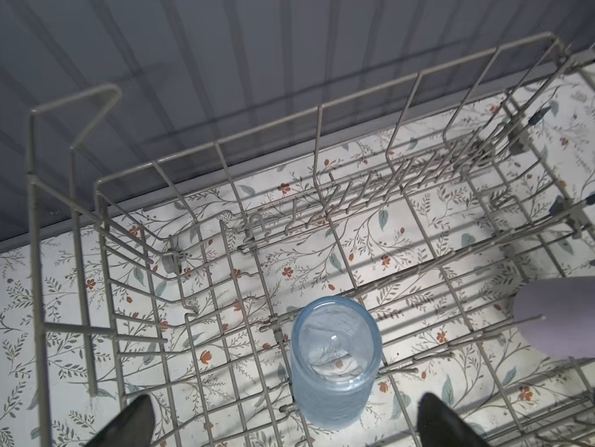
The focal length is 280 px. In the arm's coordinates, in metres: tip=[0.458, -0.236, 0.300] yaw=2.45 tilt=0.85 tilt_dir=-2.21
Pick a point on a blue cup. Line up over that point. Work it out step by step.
Blue cup: at (336, 352)
Going straight down, the gripper lands at: (294, 385)
Offset right in the image ~ 0.031 m
Offset up in the image ~ 0.022 m
Image right, in the arm's axes = (cos(yaw), sin(yaw)) = (cos(2.45), sin(2.45)) = (-0.770, 0.638)
Image up, in the arm's axes = (-sin(yaw), cos(yaw)) = (-0.638, -0.770)
Move = offset right * image right + offset up * image up = 0.031 * (-0.770, 0.638) + 0.022 * (-0.638, -0.770) = (-0.038, 0.003) m
New position = tip + move = (0.458, -0.236) + (-0.038, 0.003) = (0.420, -0.233) m
Distance to move = sqrt((-0.038)**2 + 0.003**2) = 0.038 m
Lined up before the move (within 0.02 m)? 0.038 >= 0.02, so no
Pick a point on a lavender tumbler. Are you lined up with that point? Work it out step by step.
Lavender tumbler: at (578, 329)
Going straight down, the gripper lands at: (294, 385)
Offset right in the image ~ 0.258 m
Offset up in the image ~ 0.041 m
Image right, in the arm's axes = (cos(yaw), sin(yaw)) = (cos(2.45), sin(2.45)) = (-0.770, 0.638)
Image up, in the arm's axes = (-sin(yaw), cos(yaw)) = (-0.638, -0.770)
Move = offset right * image right + offset up * image up = 0.258 * (-0.770, 0.638) + 0.041 * (-0.638, -0.770) = (-0.225, 0.133) m
New position = tip + move = (0.458, -0.236) + (-0.225, 0.133) = (0.233, -0.103) m
Distance to move = sqrt((-0.225)**2 + 0.133**2) = 0.261 m
Lined up (within 0.02 m)? 0.261 >= 0.02, so no
